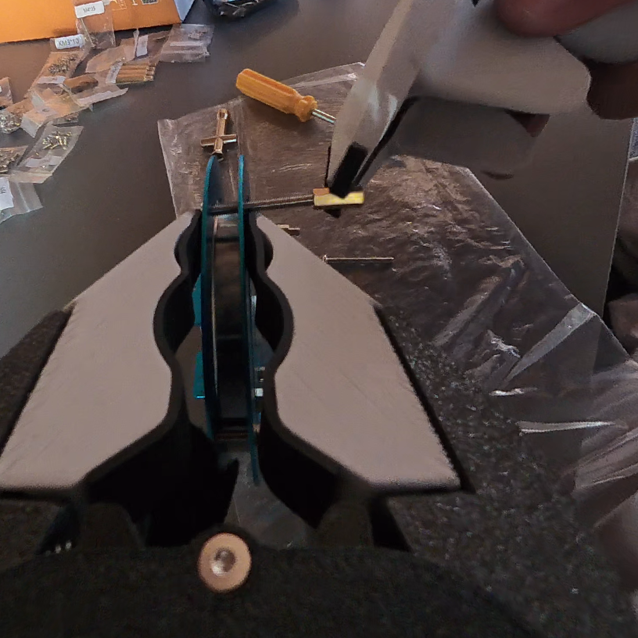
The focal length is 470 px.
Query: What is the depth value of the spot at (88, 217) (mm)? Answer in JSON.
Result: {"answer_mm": 287}
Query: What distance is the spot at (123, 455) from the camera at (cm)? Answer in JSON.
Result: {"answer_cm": 6.5}
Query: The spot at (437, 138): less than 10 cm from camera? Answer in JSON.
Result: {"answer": false}
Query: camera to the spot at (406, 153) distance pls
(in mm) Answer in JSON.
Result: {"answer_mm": 170}
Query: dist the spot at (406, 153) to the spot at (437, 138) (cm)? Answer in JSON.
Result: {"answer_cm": 1.2}
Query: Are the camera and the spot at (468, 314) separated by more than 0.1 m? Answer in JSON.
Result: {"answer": true}
